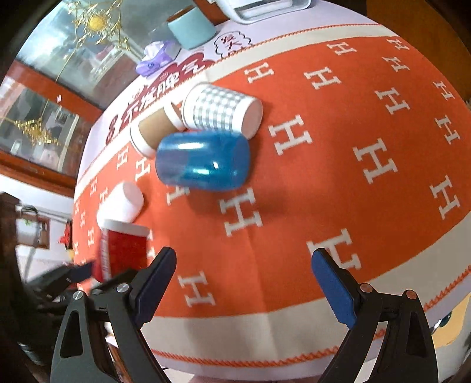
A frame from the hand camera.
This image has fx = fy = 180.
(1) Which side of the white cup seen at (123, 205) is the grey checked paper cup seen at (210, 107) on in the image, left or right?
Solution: Right.
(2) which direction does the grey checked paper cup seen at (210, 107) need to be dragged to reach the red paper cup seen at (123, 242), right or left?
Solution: Left.
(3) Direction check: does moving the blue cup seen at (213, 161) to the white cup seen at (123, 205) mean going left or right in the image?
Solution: Left.
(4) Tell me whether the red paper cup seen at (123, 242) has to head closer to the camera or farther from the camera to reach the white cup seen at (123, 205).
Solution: Farther.
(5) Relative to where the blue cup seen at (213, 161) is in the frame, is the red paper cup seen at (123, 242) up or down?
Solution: Down.
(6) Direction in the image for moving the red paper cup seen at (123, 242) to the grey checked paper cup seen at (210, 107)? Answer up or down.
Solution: Up.
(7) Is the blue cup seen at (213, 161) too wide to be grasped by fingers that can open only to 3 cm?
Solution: Yes.
